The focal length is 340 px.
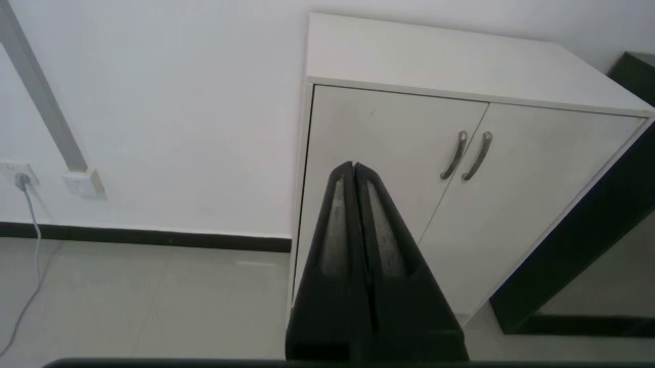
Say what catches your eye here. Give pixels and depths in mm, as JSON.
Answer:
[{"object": "handles", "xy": [479, 157], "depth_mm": 534}]

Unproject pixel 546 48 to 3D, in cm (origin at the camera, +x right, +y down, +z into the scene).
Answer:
(44.2, -27.9, 67.2)

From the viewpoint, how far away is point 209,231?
1103 millimetres

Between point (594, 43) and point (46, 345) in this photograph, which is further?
point (46, 345)

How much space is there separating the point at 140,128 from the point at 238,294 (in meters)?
0.567

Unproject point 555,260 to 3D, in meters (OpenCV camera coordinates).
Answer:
(0.591, 0.190, 0.861)

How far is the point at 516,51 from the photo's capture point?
2.056 feet

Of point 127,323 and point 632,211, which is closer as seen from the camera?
point 632,211

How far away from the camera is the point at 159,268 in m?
1.078

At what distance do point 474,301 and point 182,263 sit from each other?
89.6cm

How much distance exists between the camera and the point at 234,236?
111.1 cm

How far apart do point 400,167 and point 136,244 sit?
98.0 cm

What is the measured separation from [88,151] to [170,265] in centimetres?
42.6

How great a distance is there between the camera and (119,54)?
0.705 metres

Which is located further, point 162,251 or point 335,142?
point 162,251

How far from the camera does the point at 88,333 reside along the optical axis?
929 millimetres

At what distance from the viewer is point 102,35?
0.679 metres

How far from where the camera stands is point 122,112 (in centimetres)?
79.9
